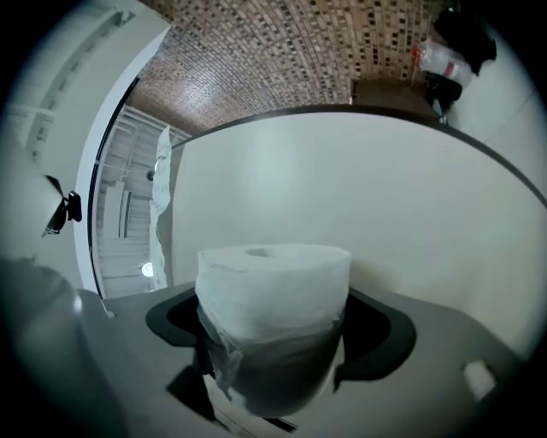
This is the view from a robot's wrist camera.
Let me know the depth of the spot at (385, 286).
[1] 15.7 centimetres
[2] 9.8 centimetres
[2]
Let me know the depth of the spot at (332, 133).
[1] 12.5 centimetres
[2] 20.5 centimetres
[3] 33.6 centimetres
[1]
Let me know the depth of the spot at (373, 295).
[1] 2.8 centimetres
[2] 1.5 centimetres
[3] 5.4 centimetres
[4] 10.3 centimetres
[4]
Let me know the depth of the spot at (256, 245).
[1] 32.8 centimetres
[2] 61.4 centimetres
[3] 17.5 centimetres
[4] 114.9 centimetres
[3]
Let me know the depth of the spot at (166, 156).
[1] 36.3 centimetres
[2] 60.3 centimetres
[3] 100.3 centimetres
[1]
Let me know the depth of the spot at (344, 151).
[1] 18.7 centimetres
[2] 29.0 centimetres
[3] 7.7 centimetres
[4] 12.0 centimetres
[4]
